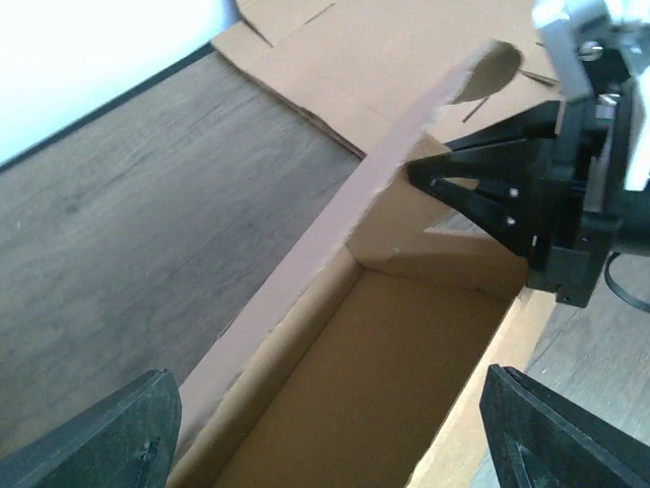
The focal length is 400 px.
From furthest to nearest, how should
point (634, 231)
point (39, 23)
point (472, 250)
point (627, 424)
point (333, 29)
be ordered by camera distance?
point (333, 29) > point (39, 23) > point (627, 424) > point (472, 250) > point (634, 231)

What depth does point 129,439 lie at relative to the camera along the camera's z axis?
72 millimetres

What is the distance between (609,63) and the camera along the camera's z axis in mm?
129

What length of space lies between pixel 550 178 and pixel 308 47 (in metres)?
0.443

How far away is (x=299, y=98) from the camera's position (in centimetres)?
47.4

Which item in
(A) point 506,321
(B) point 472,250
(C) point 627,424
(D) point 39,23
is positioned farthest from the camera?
(D) point 39,23

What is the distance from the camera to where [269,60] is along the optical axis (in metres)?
0.506

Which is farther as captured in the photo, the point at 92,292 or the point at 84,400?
the point at 92,292

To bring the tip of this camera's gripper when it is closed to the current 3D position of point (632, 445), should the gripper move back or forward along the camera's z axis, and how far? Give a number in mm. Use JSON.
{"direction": "back", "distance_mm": 38}

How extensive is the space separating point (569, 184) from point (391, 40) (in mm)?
443

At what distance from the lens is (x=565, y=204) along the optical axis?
17.1cm

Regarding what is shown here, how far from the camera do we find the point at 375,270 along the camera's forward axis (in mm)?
368

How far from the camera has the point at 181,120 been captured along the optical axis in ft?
1.557

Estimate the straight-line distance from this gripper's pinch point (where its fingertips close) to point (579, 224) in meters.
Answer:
0.125

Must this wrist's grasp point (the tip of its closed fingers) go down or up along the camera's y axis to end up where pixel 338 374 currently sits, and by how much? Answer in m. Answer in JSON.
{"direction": "down", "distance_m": 0.074}

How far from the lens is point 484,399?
0.309 ft

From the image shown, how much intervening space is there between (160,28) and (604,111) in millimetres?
514

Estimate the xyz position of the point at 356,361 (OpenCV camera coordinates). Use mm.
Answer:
(24, 96, 337)

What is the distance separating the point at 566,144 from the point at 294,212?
0.293m

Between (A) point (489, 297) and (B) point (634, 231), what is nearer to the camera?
(B) point (634, 231)

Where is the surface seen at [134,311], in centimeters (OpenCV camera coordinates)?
(-18.5, 6.1, 37.6)

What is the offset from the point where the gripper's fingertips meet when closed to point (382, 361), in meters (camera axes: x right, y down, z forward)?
(0.043, 0.058, 0.227)

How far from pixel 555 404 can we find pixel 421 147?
0.175 metres

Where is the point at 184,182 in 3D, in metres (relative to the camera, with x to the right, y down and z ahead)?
(-0.160, -0.072, 0.438)

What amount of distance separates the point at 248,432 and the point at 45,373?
0.622 feet

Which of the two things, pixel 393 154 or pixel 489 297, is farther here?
pixel 489 297

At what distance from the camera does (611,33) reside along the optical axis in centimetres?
12.5
